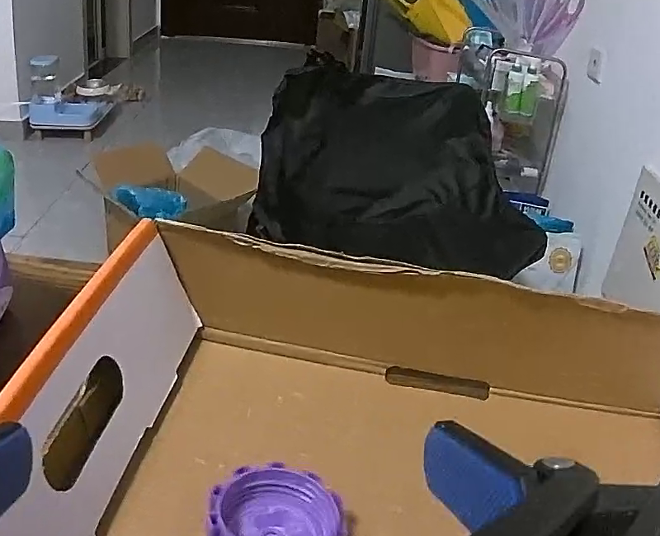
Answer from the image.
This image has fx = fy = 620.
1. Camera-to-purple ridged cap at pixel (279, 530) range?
224 mm.
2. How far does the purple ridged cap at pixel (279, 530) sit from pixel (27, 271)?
250 mm.
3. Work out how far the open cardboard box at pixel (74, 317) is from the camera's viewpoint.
228 mm.
